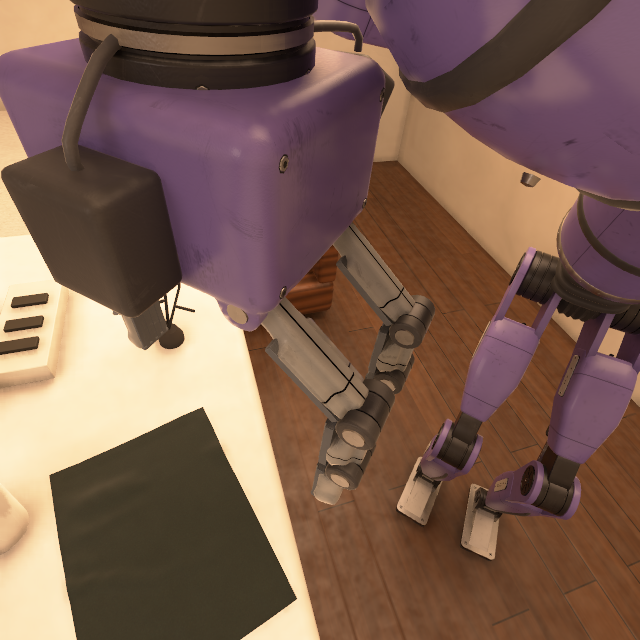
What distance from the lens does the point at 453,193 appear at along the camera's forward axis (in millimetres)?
2512

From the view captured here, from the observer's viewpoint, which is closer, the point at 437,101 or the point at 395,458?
the point at 437,101

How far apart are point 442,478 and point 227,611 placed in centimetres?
75.6

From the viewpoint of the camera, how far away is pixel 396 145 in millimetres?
3013

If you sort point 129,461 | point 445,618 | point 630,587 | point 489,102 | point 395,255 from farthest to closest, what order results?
1. point 395,255
2. point 630,587
3. point 445,618
4. point 129,461
5. point 489,102

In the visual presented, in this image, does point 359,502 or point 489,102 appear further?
point 359,502

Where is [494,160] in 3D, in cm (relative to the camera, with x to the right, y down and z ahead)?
(92.7, -84.7, 213.5)

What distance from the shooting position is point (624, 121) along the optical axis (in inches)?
3.36

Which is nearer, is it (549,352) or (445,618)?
(445,618)

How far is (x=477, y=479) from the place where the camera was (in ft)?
4.447

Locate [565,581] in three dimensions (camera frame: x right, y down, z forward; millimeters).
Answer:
(708, 755, 1160)

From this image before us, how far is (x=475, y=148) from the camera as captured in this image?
2256 mm

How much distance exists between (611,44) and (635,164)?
0.036m

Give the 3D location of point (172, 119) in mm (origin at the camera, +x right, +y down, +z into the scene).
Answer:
(-33, -44, 89)

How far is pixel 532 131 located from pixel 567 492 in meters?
0.944

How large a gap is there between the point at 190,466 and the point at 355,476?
0.478 meters

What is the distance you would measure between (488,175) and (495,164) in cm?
7.3

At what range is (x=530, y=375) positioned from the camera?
1689mm

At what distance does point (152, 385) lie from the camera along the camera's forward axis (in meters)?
0.661

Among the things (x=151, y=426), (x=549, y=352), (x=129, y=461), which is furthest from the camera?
(x=549, y=352)

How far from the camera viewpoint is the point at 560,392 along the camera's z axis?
0.846m

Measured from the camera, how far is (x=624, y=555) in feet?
4.001

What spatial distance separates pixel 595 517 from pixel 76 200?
5.467 feet
